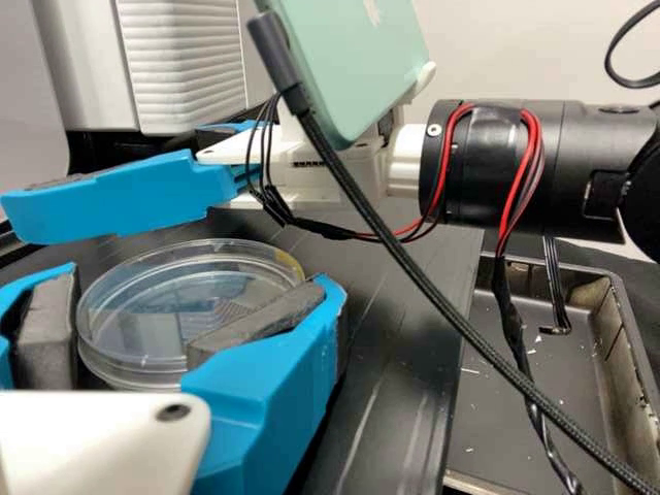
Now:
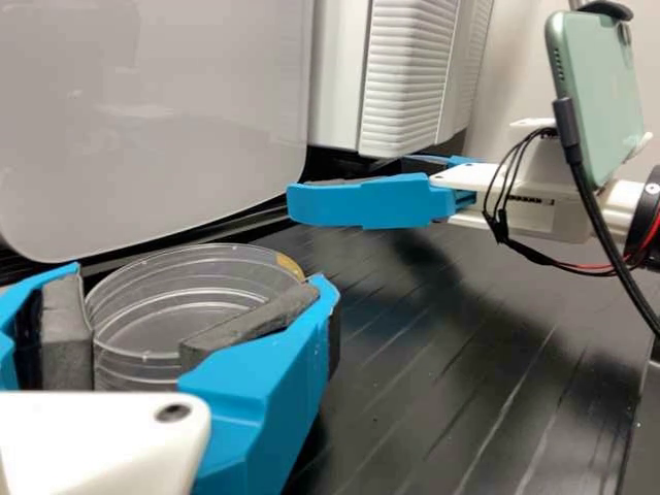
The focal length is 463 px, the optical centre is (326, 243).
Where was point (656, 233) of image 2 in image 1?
[444, 182]
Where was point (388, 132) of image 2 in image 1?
[169, 103]
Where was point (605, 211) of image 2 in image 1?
[394, 165]
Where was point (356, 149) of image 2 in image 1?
[137, 127]
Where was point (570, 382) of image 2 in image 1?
[377, 386]
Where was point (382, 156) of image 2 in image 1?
[171, 132]
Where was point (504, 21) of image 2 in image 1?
out of view
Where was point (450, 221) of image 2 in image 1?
[233, 205]
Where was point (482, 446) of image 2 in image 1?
out of view
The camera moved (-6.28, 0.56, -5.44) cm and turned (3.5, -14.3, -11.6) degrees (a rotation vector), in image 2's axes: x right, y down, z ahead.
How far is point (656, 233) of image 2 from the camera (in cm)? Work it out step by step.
In image 1: (444, 182)
Lens distortion: small
With the camera's turn undone = (444, 182) rotated by (-3.5, 14.3, 11.6) degrees = (585, 246)
Shift in x = 585 - 656 = -71 px
Pixels from centre = 585 - 326 = 259 px
Depth = (focal length * move right - pixels from centre * move ahead) / shift = (463 * (-6.28) - 259 * (-5.44)) / (-71) = (-2907.64 - (-1408.96)) / (-71) = -1498.68 / (-71) = 21.1 cm
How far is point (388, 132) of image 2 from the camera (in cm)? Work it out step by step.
In image 1: (169, 103)
Lens distortion: small
With the camera's turn undone = (169, 103) rotated by (-3.5, 14.3, 11.6) degrees = (317, 123)
Shift in x = 317 - 388 = -71 px
Pixels from centre = 317 - 326 = -9 px
Depth = (focal length * move right - pixels from centre * move ahead) / shift = (463 * (-6.28) - (-9) * (-5.44)) / (-71) = (-2907.64 - 48.96) / (-71) = -2956.6 / (-71) = 41.6 cm
